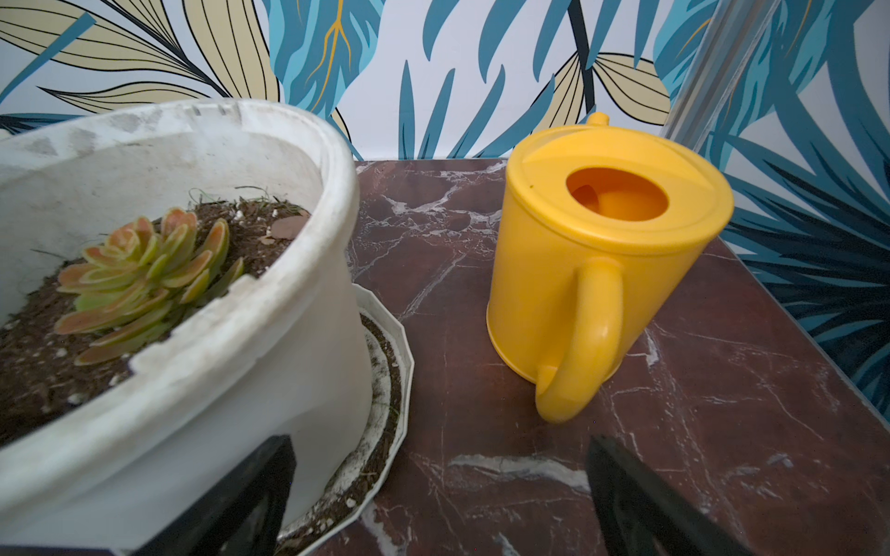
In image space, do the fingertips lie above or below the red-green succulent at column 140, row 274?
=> The fingertips appear below the red-green succulent at column 140, row 274 in the frame.
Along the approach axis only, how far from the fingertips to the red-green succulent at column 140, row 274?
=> About 3.5 centimetres along the axis.
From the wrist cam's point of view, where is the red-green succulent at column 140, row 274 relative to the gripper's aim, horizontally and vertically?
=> 10.6 centimetres left and 3.8 centimetres up in the gripper frame.
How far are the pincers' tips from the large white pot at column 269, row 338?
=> 6.0 centimetres.
